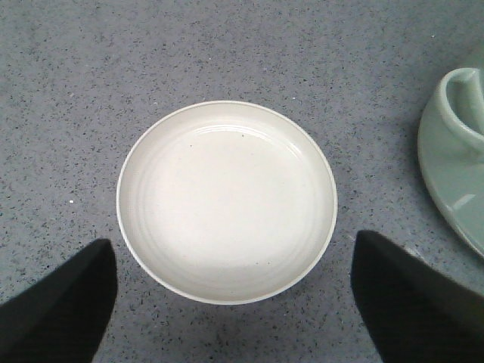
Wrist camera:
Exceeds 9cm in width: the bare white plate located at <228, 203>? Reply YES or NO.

YES

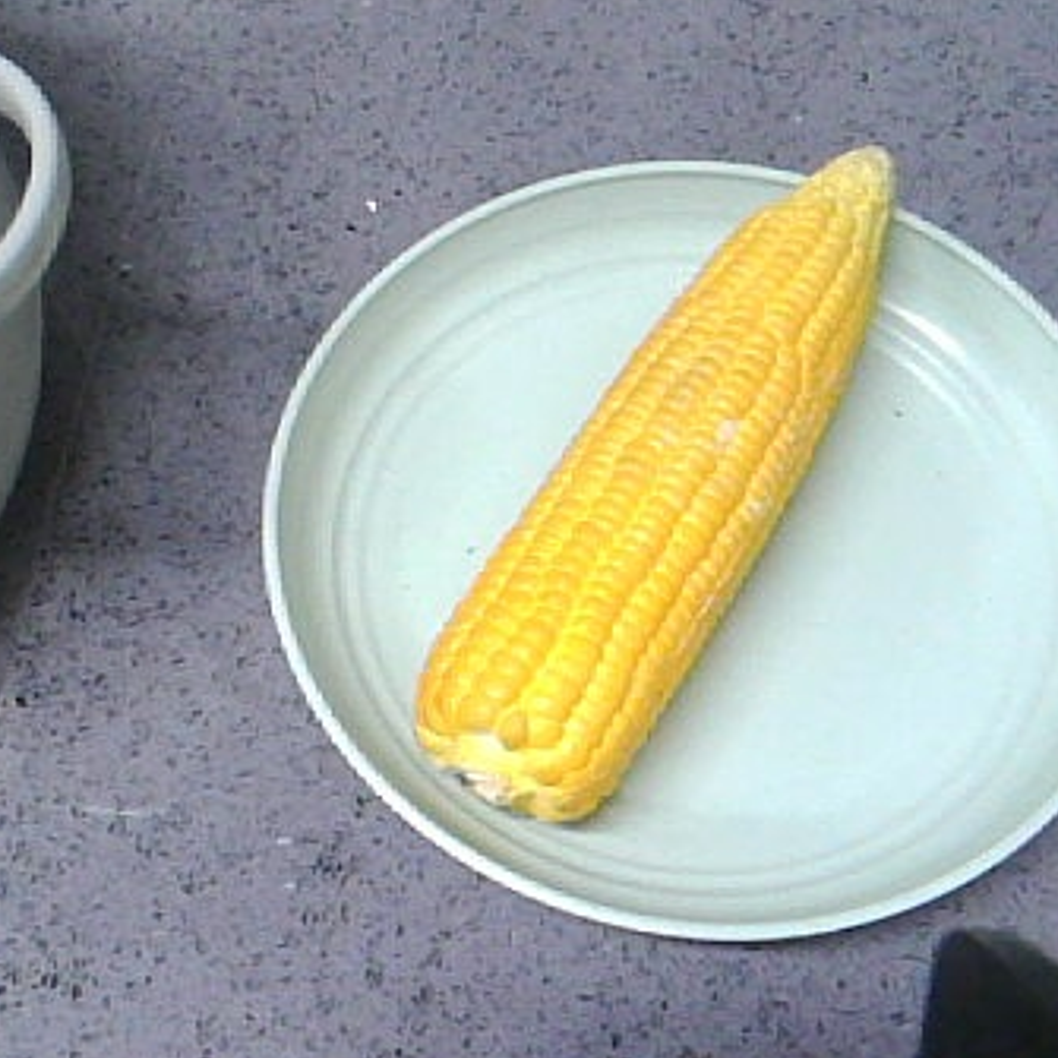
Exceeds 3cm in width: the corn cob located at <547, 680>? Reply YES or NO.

YES

